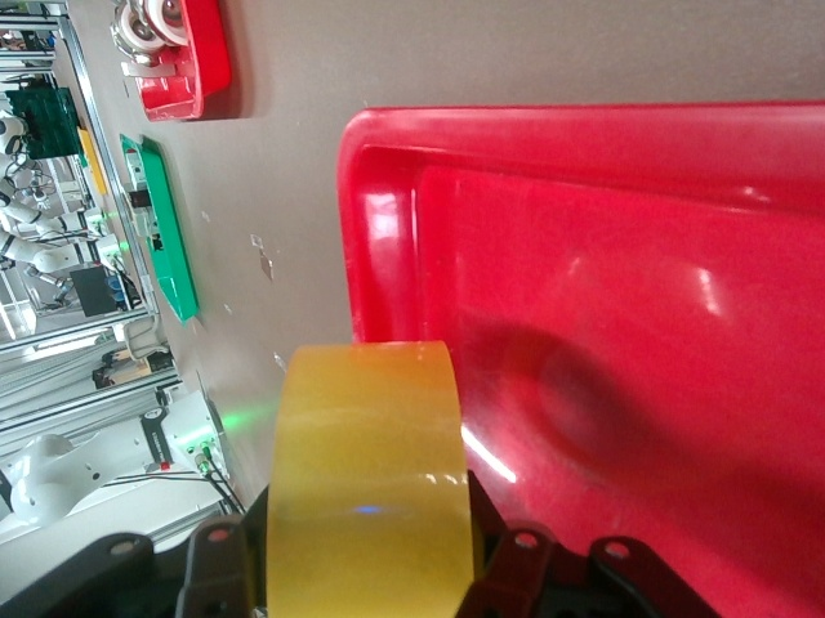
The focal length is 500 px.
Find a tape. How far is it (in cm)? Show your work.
Pixel: (368, 489)
Endpoints: (271, 479), (467, 479)
Size in the image = 467 - 271 = 196 px
Physical size: about 4.9 cm
Depth = focal length * physical size / size in the image = 500 * 4.9 / 196 = 12.5 cm
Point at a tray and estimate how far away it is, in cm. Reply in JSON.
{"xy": [620, 322], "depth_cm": 15.4}
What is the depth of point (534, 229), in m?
0.173
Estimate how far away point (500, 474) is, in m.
0.234
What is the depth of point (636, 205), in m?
0.139
